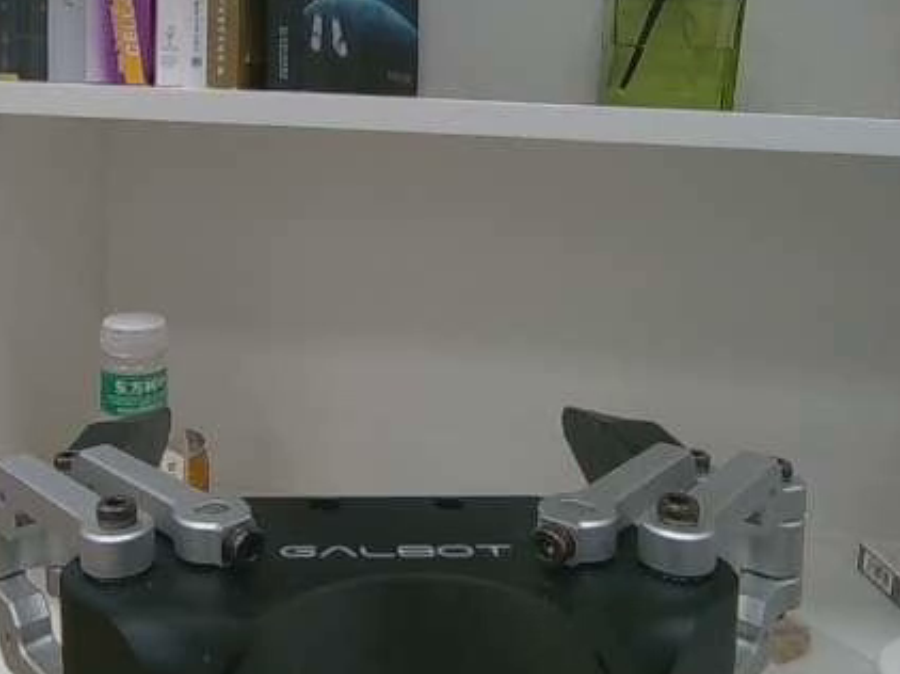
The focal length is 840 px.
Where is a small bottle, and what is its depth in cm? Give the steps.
Location: (689, 60)
Opposite edges: (609, 23), (741, 31)
Span in pixels = √((741 − 609)² + (31 − 23)²) = 132 px
True span ≈ 9.0 cm
Distance = focal length × true span ÷ span in pixels = 840 × 9.0 ÷ 132 = 57.3 cm
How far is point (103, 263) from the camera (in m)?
0.686
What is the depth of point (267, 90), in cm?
47.9
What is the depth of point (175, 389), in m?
0.676
